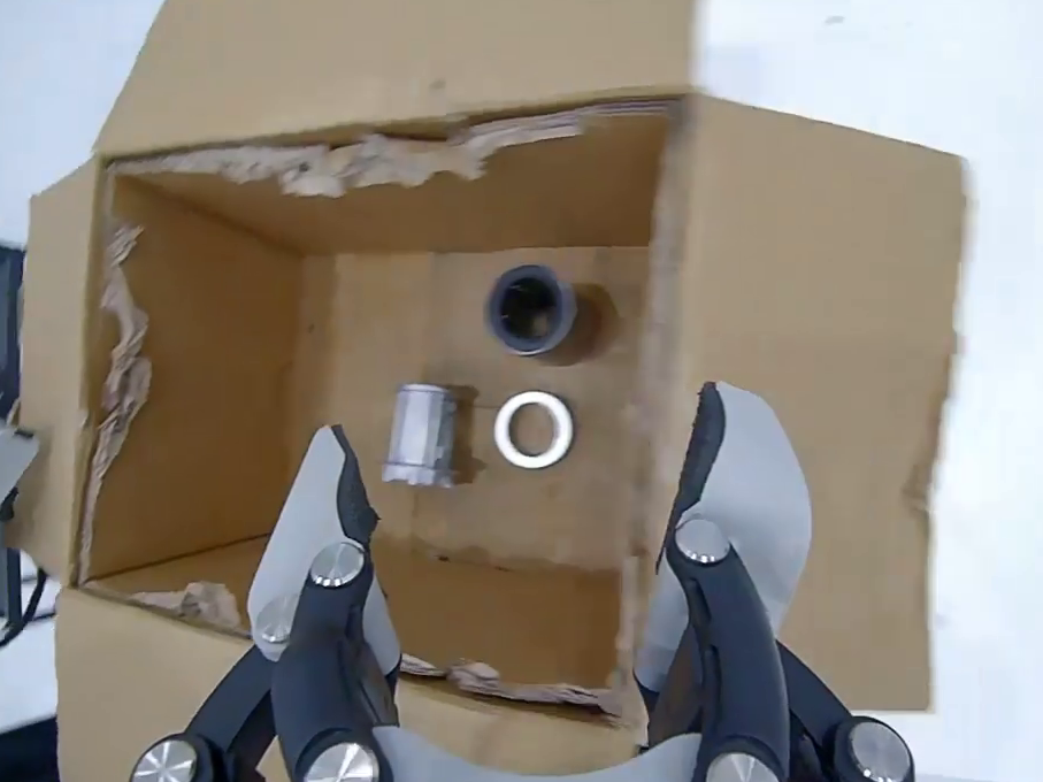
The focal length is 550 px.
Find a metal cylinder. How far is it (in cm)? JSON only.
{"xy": [422, 442], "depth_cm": 35.7}
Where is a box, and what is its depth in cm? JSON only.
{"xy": [340, 135], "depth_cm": 24.1}
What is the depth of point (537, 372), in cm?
37.6
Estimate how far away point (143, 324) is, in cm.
29.9
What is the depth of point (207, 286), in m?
0.334
